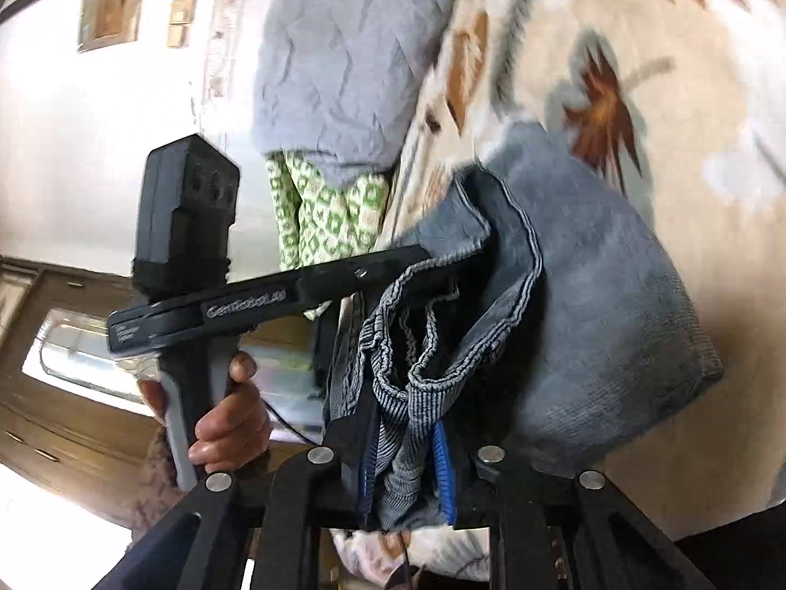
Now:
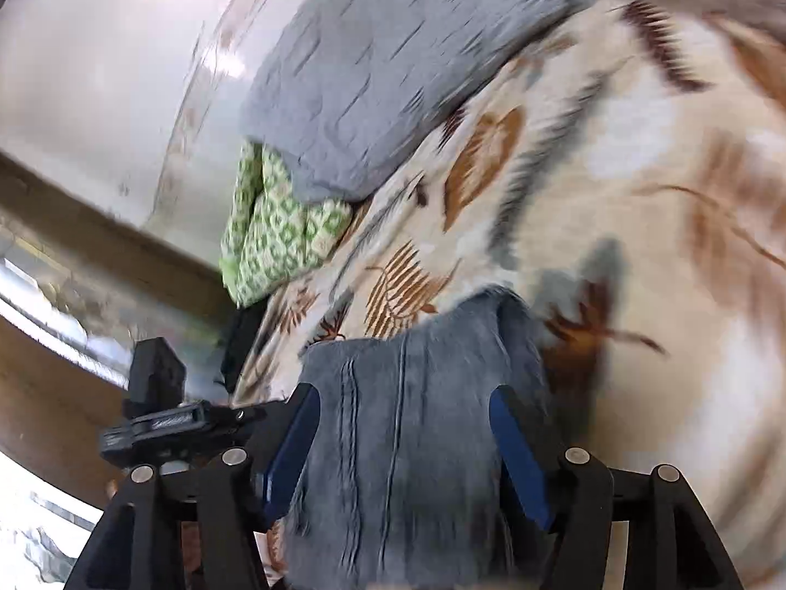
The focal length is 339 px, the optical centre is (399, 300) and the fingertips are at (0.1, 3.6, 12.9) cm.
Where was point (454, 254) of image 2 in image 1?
[472, 139]
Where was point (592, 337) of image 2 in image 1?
[610, 102]
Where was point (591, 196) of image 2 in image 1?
[557, 19]
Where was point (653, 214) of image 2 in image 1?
out of view
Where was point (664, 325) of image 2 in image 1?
[661, 45]
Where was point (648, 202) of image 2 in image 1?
out of view
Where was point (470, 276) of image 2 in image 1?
[486, 139]
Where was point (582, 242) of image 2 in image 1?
[565, 50]
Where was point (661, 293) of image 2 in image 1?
[645, 28]
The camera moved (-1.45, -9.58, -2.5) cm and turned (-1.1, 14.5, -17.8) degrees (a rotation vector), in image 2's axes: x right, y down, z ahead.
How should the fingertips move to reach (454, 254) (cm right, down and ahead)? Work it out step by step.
Same point in image 1: (472, 139)
Lens distortion: too large to triangulate
Depth by eye ≈ 33.4 cm
Right of the camera = (x - centre x) · depth / focal length = (454 - 399) · 33.4 / 339 = 5.4 cm
Down from the camera = (y - centre y) · depth / focal length = (254 - 300) · 33.4 / 339 = -4.5 cm
From the fingertips = (right, down, depth) - fingertips = (5.4, -4.5, 33.4) - (0.1, 3.6, 12.9) = (5.3, -8.1, 20.5) cm
Between the fingers? no
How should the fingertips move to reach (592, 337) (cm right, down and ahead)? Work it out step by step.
Same point in image 1: (610, 102)
Lens distortion: too large to triangulate
Depth by eye ≈ 18.0 cm
Right of the camera ≈ 11.6 cm
Down from the camera ≈ 2.3 cm
From the fingertips = (right, down, depth) - fingertips = (11.6, 2.3, 18.0) - (0.1, 3.6, 12.9) = (11.5, -1.3, 5.1) cm
Between the fingers? no
